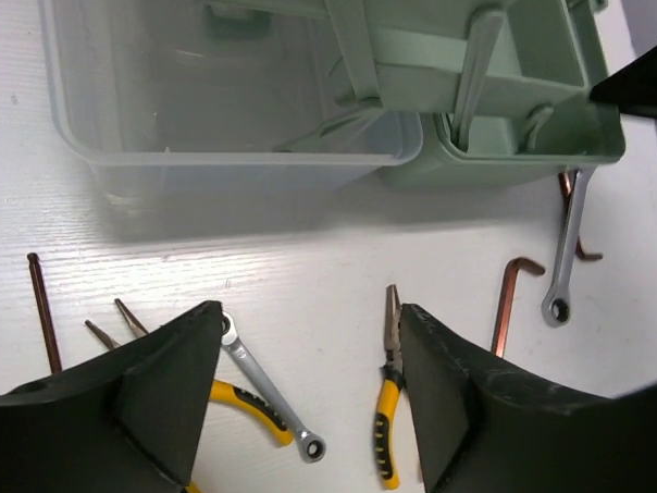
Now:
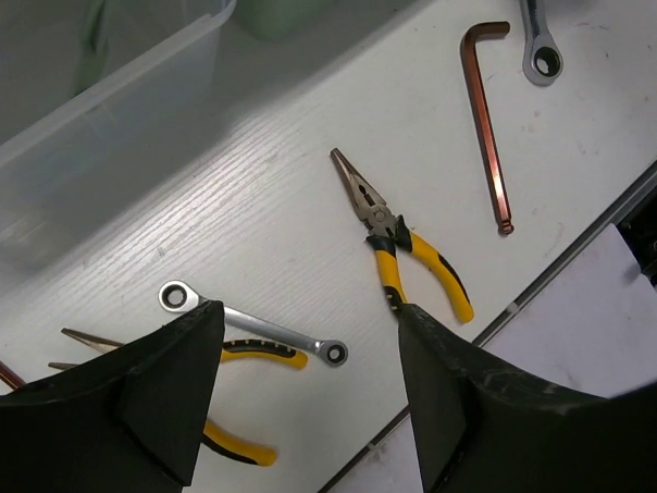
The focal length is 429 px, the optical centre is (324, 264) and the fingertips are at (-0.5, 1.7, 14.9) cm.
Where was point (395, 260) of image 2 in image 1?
[398, 394]
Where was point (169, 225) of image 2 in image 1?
[245, 268]
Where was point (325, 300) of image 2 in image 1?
[328, 398]
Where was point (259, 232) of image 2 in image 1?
[307, 313]
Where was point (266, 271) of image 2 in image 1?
[296, 347]
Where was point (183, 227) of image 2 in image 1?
[254, 276]
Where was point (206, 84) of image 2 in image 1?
[331, 188]
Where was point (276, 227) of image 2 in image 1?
[322, 318]
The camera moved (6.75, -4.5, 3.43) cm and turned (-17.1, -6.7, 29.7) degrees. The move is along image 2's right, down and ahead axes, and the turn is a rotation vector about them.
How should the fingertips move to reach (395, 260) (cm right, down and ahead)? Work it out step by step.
Same point in image 1: (398, 394)
Lens distortion: small
With the camera's turn undone = (398, 394) rotated by (17.1, 6.7, -29.7) degrees = (469, 203)
Disparity in x = 469 - 395 = 74 px
Pixels from centre = 469 - 324 = 145 px
Depth = (focal length × move right - pixels from centre × move ahead) / disparity = (429 × 6.75 - 145 × 3.43) / 74 = (2895.75 - 497.35) / 74 = 2398.4 / 74 = 32.4 cm
Right of the camera = (x - centre x) × depth / focal length = (395 - 324) × 32.4 / 429 = 5.4 cm
Down from the camera = (y - centre y) × depth / focal length = (260 - 264) × 32.4 / 429 = -0.3 cm
From the fingertips = (right, down, depth) - fingertips = (5.4, -0.3, 32.4) - (-0.5, 1.7, 14.9) = (5.9, -2.0, 17.5) cm
Would the fingertips close on that exact spot? no
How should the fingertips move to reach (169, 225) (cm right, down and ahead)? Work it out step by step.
Same point in image 1: (245, 268)
Lens distortion: small
With the camera's turn undone = (245, 268) rotated by (17.1, 6.7, -29.7) degrees = (272, 170)
Disparity in x = 272 - 169 = 103 px
Pixels from centre = 272 - 324 = -52 px
Depth = (focal length × move right - pixels from centre × move ahead) / disparity = (429 × 6.75 - (-52) × 3.43) / 103 = (2895.75 - (-178.36)) / 103 = 3074.11 / 103 = 29.8 cm
Right of the camera = (x - centre x) × depth / focal length = (169 - 324) × 29.8 / 429 = -10.8 cm
Down from the camera = (y - centre y) × depth / focal length = (225 - 264) × 29.8 / 429 = -2.7 cm
From the fingertips = (right, down, depth) - fingertips = (-10.8, -2.7, 29.8) - (-0.5, 1.7, 14.9) = (-10.3, -4.4, 14.9) cm
Would the fingertips close on that exact spot? no
